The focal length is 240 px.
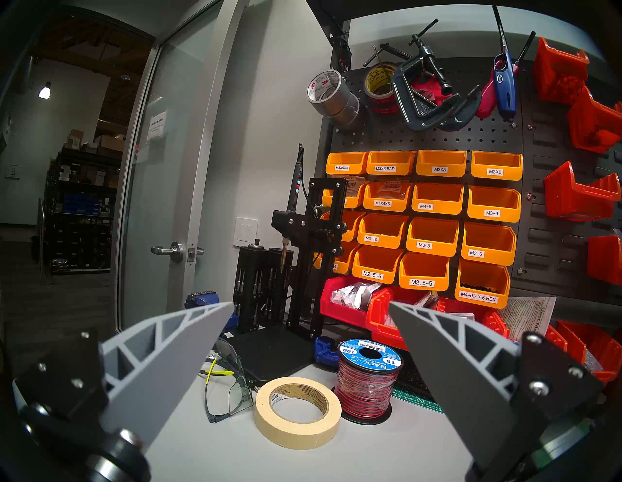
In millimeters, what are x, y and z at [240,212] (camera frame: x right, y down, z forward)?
(-284, -122, 955)

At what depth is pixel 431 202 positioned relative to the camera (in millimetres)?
436

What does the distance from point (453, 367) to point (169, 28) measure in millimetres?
2139

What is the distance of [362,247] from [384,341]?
0.683ft

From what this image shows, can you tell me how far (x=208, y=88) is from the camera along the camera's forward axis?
880 millimetres

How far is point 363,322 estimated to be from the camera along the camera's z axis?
0.409 meters

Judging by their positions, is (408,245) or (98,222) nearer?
(408,245)

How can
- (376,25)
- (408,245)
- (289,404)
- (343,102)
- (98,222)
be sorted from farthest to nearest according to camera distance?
1. (98,222)
2. (376,25)
3. (343,102)
4. (408,245)
5. (289,404)

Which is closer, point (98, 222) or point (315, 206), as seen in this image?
point (315, 206)

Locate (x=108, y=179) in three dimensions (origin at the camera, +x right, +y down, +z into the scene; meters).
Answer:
(-3.053, -0.955, 3.114)

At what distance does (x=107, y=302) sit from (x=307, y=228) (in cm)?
270.7

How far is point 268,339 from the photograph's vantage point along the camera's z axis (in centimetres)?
48.1

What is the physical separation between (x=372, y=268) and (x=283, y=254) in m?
0.203

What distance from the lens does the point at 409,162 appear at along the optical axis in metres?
0.463

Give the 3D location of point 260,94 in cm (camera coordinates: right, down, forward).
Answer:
(-20.7, -61.6, 93.0)

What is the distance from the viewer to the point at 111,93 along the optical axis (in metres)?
3.572

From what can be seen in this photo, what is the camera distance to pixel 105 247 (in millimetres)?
3116

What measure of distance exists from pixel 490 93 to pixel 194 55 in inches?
54.23

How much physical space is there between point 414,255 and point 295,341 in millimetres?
306

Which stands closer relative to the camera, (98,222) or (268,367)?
(268,367)

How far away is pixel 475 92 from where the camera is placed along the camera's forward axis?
0.346 metres

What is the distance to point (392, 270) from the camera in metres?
0.493

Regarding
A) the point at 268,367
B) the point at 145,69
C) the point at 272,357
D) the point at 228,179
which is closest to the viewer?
the point at 268,367
